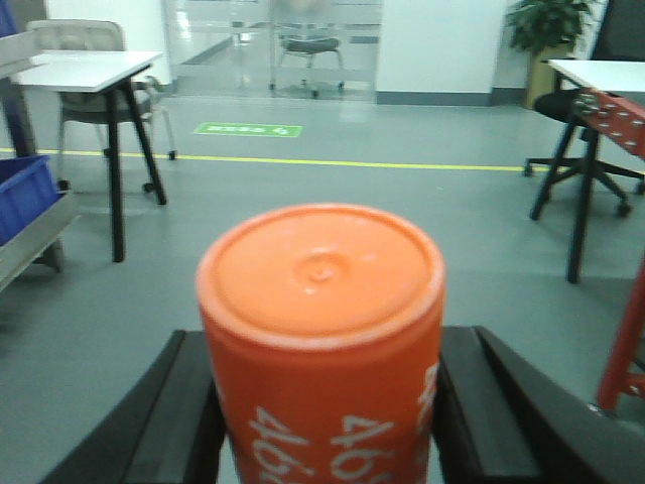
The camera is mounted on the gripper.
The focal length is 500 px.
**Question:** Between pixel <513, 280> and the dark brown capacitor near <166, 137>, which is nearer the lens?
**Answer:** no dark brown capacitor in this image

